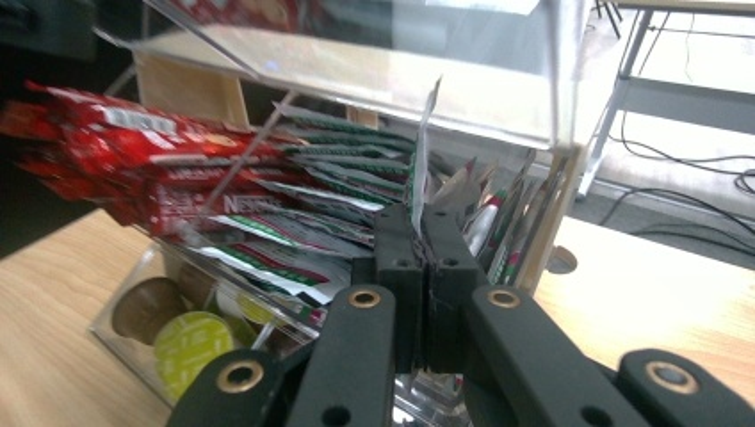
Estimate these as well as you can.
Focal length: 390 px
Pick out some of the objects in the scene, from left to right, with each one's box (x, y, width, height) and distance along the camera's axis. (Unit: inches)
1. red coffee packet: [7, 84, 285, 90]; 6.2 in
2. brown paper cup: [112, 278, 75, 67]; 11.4 in
3. red coffee packet: [142, 183, 148, 54]; 6.4 in
4. red coffee packet: [148, 165, 164, 24]; 6.3 in
5. green coffee pod: [155, 311, 78, 91]; 9.9 in
6. gray metal desk frame: [577, 0, 178, 197]; 59.6 in
7. black cable: [609, 110, 146, 86]; 64.6 in

